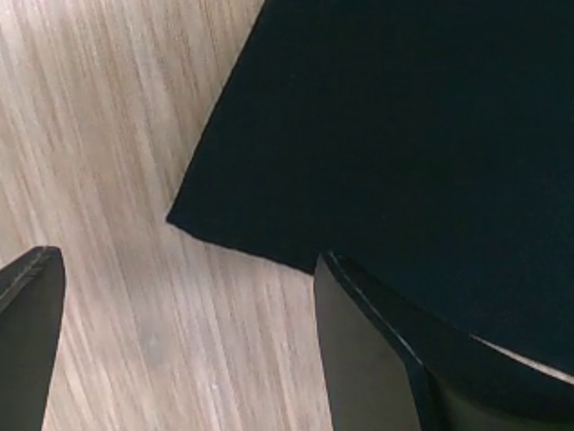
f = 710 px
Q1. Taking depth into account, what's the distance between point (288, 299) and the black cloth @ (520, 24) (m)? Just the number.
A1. 0.087

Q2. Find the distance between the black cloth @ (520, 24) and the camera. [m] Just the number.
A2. 0.165

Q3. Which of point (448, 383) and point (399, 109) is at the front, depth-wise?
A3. point (448, 383)

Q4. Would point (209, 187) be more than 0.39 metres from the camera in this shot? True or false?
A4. False.

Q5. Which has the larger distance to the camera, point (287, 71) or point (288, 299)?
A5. point (288, 299)

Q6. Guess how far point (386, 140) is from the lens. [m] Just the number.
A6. 0.172

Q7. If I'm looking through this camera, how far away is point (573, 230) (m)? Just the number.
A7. 0.190

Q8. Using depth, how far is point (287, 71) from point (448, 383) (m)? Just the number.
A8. 0.096

